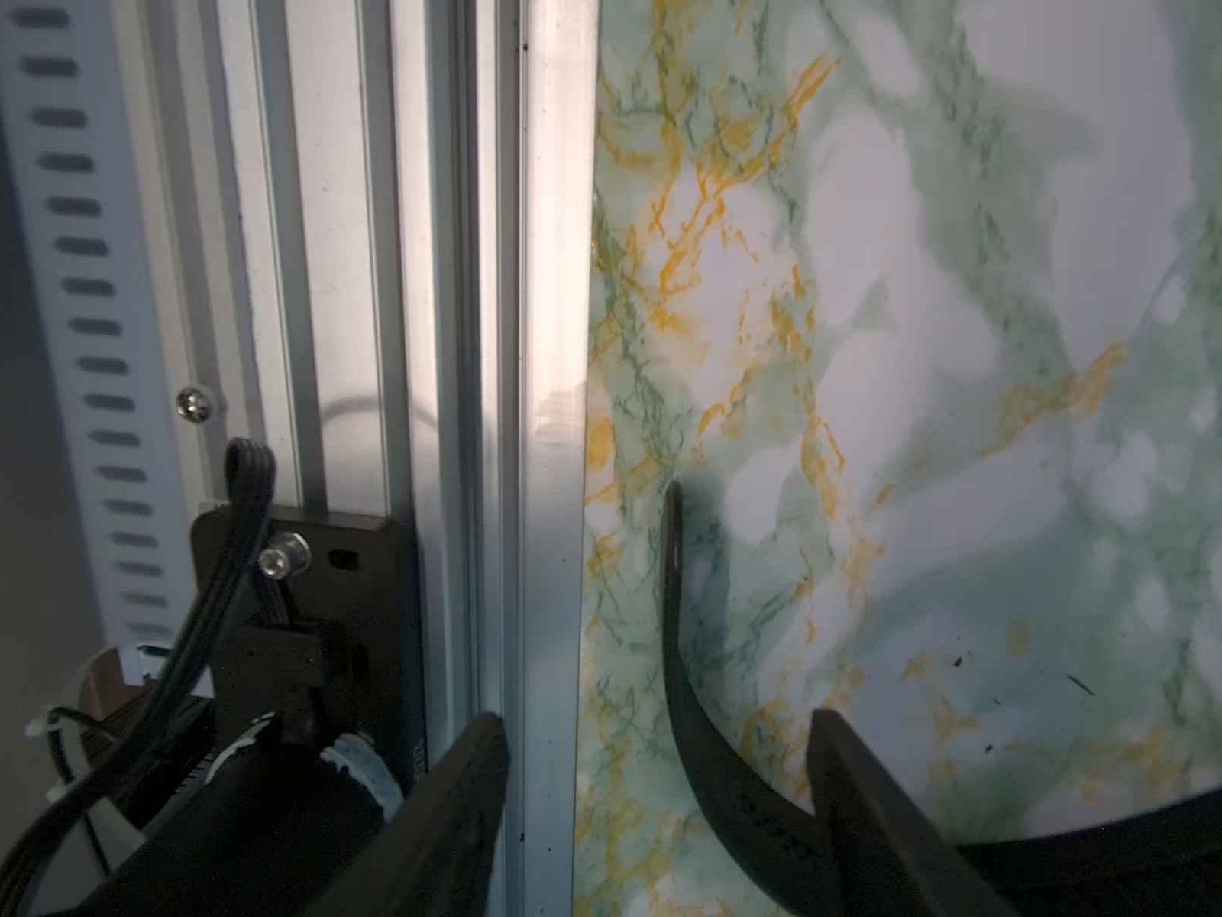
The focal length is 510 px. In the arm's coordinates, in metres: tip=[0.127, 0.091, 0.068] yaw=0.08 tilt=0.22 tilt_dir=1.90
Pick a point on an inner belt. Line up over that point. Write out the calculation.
Inner belt: at (672, 635)
Where the gripper would land: (652, 583)
Offset right in the picture ≈ 0.006 m
Offset up in the picture ≈ -0.013 m
Picture right, in the arm's axes = (cos(yaw), sin(yaw)) = (cos(0.08), sin(0.08)) = (0.997, 0.080)
Picture up, in the arm's axes = (-sin(yaw), cos(yaw)) = (-0.080, 0.997)
Move = offset right · picture right + offset up · picture up = 0.006 · (0.997, 0.080) + (-0.013) · (-0.080, 0.997) = (0.007, -0.012) m
New position = tip + move = (0.127, 0.091) + (0.007, -0.012) = (0.134, 0.079) m
Length of the move = √(0.007² + (-0.012)²) = 0.014 m
Lined up already (within 0.02 m)? 0.014 < 0.02, so yes
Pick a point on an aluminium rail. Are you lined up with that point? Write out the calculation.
Aluminium rail: at (438, 318)
Where the gripper would land: (652, 583)
Offset right in the picture ≈ -0.061 m
Offset up in the picture ≈ 0.070 m
Picture right, in the arm's axes = (cos(yaw), sin(yaw)) = (cos(0.08), sin(0.08)) = (0.997, 0.080)
Picture up, in the arm's axes = (-sin(yaw), cos(yaw)) = (-0.080, 0.997)
Move = offset right · picture right + offset up · picture up = -0.061 · (0.997, 0.080) + 0.070 · (-0.080, 0.997) = (-0.066, 0.065) m
New position = tip + move = (0.127, 0.091) + (-0.066, 0.065) = (0.061, 0.156) m
Length of the move = √((-0.066)² + 0.065²) = 0.093 m
Lined up (within 0.02 m)? 0.093 ≥ 0.02, so no
